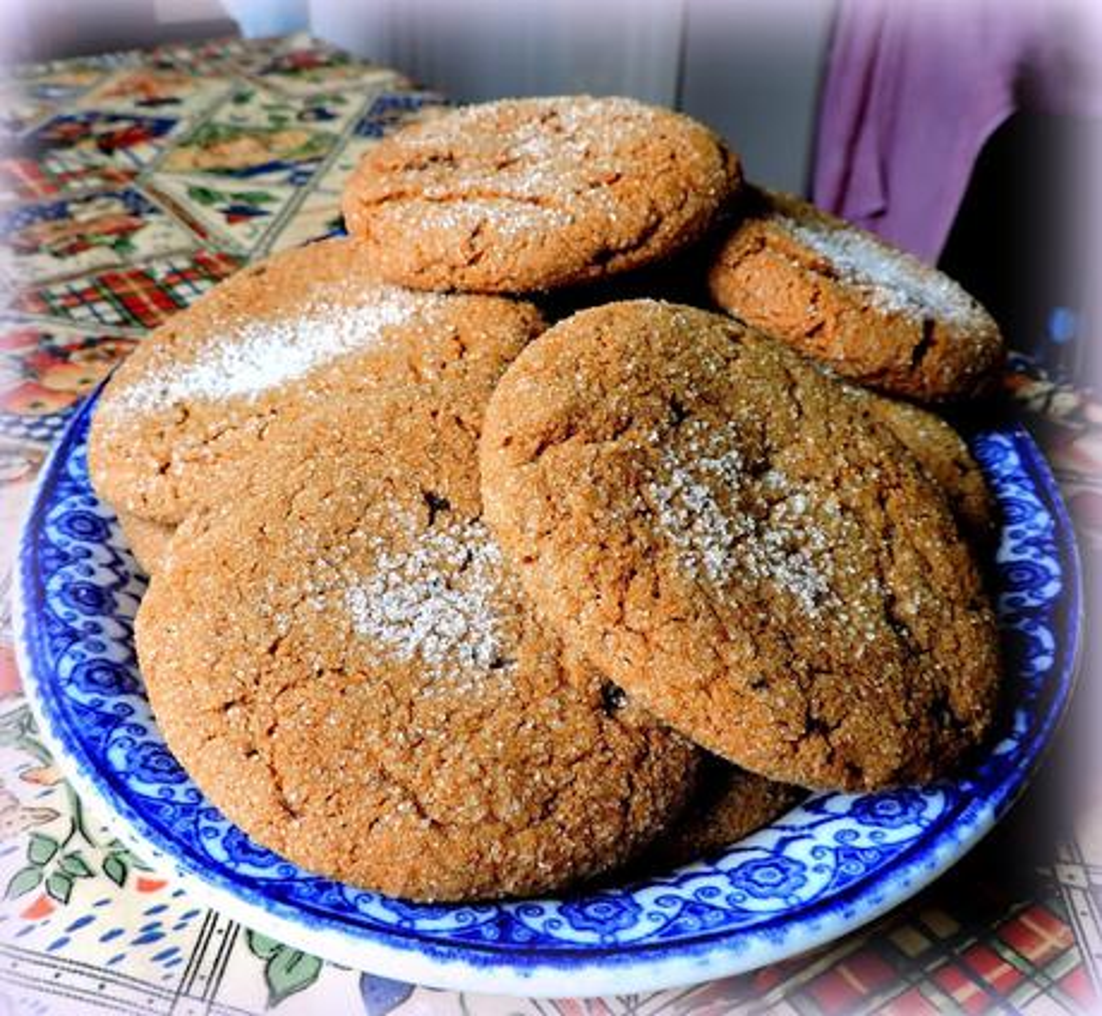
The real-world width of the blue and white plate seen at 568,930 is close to 168 millimeters.
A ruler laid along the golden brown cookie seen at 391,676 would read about 94 millimeters.
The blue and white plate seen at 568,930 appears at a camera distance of 299 millimeters.
